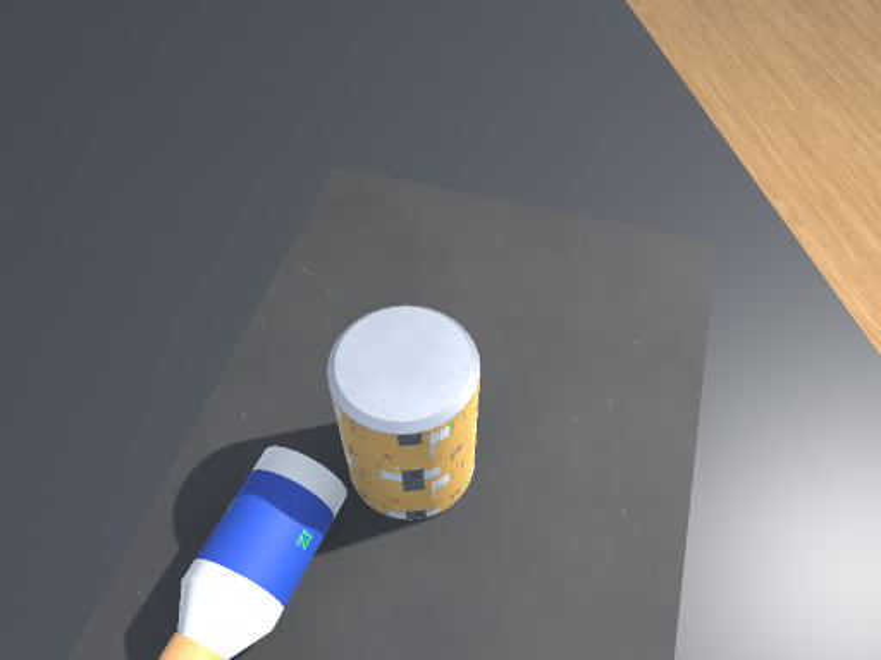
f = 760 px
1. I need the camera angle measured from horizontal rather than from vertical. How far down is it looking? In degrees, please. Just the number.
54
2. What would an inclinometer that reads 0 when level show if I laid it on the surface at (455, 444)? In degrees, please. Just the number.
90
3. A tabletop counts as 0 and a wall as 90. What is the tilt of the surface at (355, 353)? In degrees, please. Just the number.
0
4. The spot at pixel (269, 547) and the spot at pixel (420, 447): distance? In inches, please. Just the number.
3.6
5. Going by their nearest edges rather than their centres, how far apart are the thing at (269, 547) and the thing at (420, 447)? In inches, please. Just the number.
0.3
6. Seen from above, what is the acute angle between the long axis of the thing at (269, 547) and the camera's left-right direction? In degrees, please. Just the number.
66
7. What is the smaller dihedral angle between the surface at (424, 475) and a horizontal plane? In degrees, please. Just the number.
90
